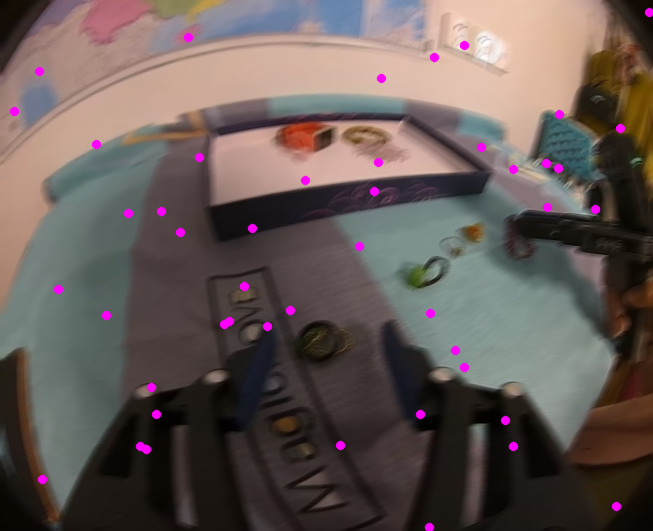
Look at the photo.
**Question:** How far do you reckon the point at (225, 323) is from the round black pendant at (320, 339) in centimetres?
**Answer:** 5.4 cm.

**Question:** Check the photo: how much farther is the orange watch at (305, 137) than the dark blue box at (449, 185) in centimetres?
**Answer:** 3.5 cm.

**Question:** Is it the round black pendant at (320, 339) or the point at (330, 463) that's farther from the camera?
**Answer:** The round black pendant at (320, 339).

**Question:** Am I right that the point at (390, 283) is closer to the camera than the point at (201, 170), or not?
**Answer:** Yes.

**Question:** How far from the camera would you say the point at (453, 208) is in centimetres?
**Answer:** 22.5 cm.

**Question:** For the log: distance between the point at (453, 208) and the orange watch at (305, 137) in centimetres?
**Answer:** 17.6 cm.

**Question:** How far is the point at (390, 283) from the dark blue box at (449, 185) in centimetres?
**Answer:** 13.7 cm.

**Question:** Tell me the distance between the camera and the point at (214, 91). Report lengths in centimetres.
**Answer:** 28.4 cm.

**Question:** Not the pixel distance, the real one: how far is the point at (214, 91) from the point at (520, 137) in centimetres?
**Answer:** 87.5 cm.

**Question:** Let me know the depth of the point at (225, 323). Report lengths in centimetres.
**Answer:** 13.1 cm.

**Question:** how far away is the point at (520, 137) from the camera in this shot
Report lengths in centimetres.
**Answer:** 56.8 cm.

